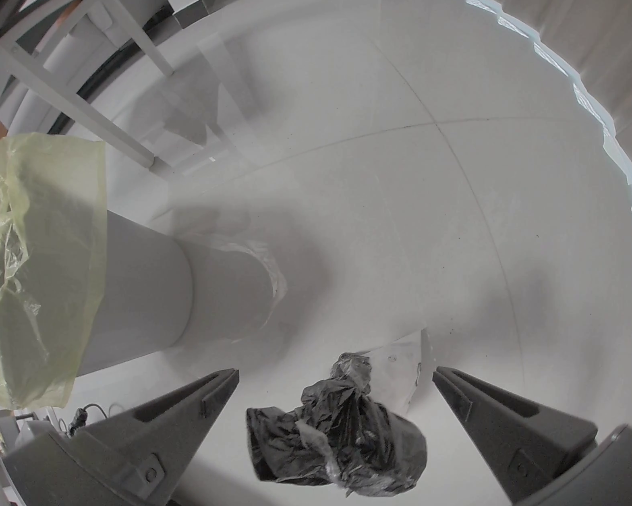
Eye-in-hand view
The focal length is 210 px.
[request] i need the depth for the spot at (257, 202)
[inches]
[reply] The spot at (257, 202) has a depth from the camera of 11.2 inches.
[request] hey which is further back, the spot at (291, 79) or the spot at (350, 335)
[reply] Out of the spot at (291, 79) and the spot at (350, 335), the one further from the camera is the spot at (291, 79).
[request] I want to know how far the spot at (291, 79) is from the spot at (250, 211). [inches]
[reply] A string stretched from the spot at (291, 79) to the spot at (250, 211) would measure 10.8 inches.
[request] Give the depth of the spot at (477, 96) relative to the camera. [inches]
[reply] The camera sees the spot at (477, 96) at a depth of 10.5 inches.
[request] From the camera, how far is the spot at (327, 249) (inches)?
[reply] From where the picture was taken, the spot at (327, 249) is about 10.0 inches away.
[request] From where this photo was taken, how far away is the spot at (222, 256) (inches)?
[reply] The distance between the lens and the spot at (222, 256) is 10.9 inches.
